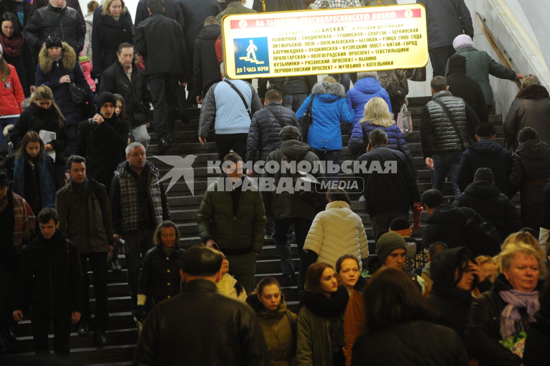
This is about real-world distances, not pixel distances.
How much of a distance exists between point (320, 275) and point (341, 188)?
377 centimetres

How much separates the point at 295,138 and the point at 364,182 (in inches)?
40.1

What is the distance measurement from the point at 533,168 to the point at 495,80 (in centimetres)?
1010

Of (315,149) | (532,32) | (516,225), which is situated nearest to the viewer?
(516,225)

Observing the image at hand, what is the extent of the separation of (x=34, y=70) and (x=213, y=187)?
34.3 ft

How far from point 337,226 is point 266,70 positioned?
2071 mm

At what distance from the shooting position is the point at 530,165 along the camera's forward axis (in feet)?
60.2

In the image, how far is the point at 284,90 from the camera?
79.8 ft

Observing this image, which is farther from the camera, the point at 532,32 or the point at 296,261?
the point at 532,32

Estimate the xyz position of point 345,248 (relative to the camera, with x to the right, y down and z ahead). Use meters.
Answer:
(0.70, 0.65, 15.69)

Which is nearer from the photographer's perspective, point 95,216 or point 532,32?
point 95,216

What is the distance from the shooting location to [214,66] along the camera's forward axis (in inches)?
972

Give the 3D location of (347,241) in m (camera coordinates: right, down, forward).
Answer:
(0.72, 0.58, 15.69)

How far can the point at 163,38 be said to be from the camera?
2407 centimetres

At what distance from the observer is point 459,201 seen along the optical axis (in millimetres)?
16612

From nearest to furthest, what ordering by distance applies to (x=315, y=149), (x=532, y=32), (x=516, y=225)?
(x=516, y=225) < (x=315, y=149) < (x=532, y=32)

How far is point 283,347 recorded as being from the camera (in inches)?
494

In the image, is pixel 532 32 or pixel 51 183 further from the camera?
pixel 532 32

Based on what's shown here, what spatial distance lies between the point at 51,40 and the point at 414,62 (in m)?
7.76

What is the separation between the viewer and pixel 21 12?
2839 centimetres

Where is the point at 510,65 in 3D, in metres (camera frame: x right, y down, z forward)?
(4.08, -2.03, 27.29)

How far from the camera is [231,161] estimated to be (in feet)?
53.6

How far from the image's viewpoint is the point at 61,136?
67.0 ft
